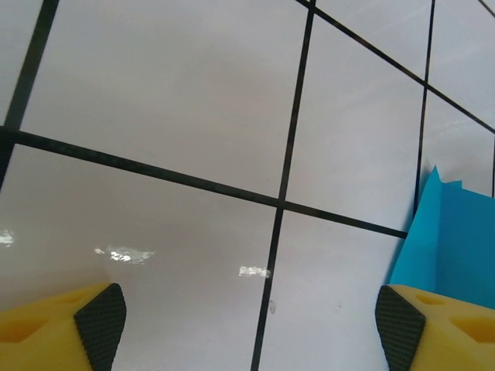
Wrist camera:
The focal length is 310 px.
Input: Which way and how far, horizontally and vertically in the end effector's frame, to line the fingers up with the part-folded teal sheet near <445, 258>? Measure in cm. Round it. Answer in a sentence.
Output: In the tool frame, pointing the fingers straight at the part-folded teal sheet near <445, 258> calls for a shift of 12cm to the right and 5cm down.
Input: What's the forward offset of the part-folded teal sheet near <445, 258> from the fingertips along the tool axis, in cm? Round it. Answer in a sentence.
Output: Along where the gripper points, the separation between its tips and the part-folded teal sheet near <445, 258> is 8cm.
